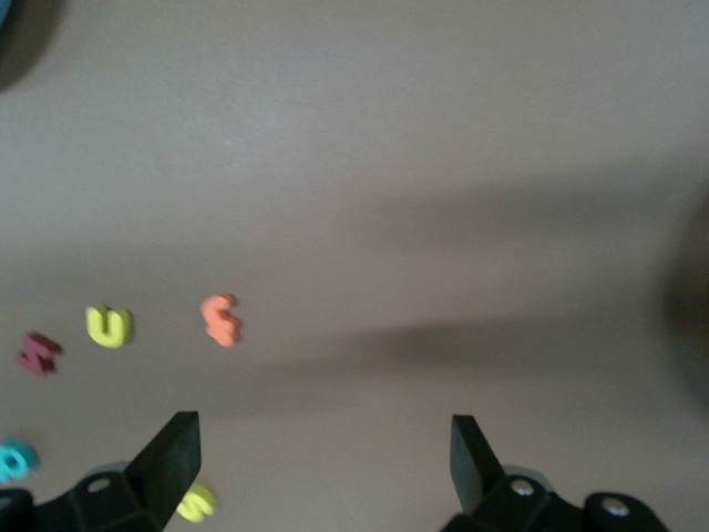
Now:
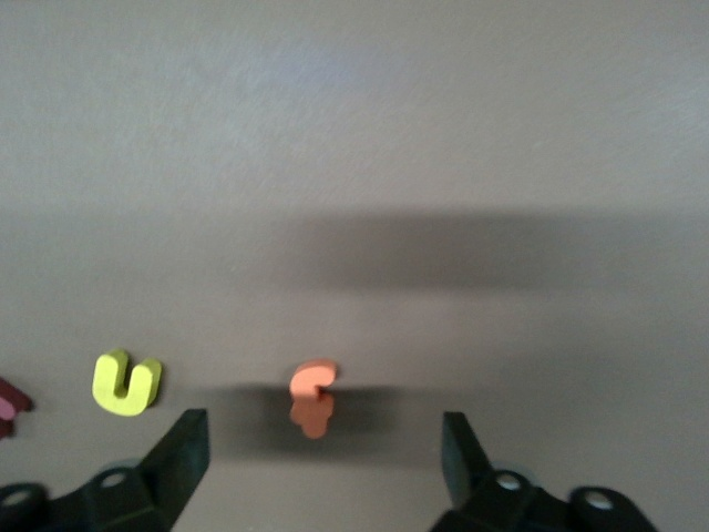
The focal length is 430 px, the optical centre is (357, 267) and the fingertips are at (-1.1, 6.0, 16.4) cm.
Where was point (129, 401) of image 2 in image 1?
[112, 338]
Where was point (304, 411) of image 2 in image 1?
[214, 327]
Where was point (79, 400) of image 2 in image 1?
[85, 341]
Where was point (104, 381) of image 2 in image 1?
[94, 325]
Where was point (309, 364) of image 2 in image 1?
[212, 296]
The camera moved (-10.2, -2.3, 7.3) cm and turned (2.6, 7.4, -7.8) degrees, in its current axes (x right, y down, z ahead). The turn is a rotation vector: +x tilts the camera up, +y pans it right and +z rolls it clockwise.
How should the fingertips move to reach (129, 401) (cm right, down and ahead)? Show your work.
In image 1: (112, 338)
Lens distortion: small
With the camera's turn undone = (112, 338) rotated by (-2.6, -7.4, 7.8) degrees = (20, 324)
Disparity in x = 20 - 129 = -109 px
Pixels from centre = 20 - 357 = -337 px
Depth = (focal length * move right - pixels from centre * move ahead) / disparity = (430 * (-10.2) - (-337) * 7.3) / (-109) = (-4386 - (-2460.1)) / (-109) = -1925.9 / (-109) = 17.7 cm
Right of the camera = (x - centre x) * depth / focal length = (129 - 357) * 17.7 / 430 = -9.4 cm
Down from the camera = (y - centre y) * depth / focal length = (401 - 267) * 17.7 / 430 = 5.5 cm
From the fingertips = (right, down, depth) - fingertips = (-9.4, 5.5, 17.7) - (-1.1, 6.0, 16.4) = (-8.3, -0.5, 1.3) cm
If I closed now, would that point be between the fingertips? no
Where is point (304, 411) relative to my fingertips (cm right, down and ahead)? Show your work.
In image 1: (214, 327)
Lens distortion: small
With the camera's turn undone = (214, 327) rotated by (-2.6, -7.4, 7.8) degrees = (139, 326)
Disparity in x = 139 - 304 = -165 px
Pixels from centre = 139 - 357 = -218 px
Depth = (focal length * move right - pixels from centre * move ahead) / disparity = (430 * (-10.2) - (-218) * 7.3) / (-165) = (-4386 - (-1591.4)) / (-165) = -2794.6 / (-165) = 16.9 cm
Right of the camera = (x - centre x) * depth / focal length = (304 - 357) * 16.9 / 430 = -2.1 cm
Down from the camera = (y - centre y) * depth / focal length = (411 - 267) * 16.9 / 430 = 5.7 cm
From the fingertips = (right, down, depth) - fingertips = (-2.1, 5.7, 16.9) - (-1.1, 6.0, 16.4) = (-1.0, -0.3, 0.5) cm
If I closed now, would that point be between the fingertips? maybe
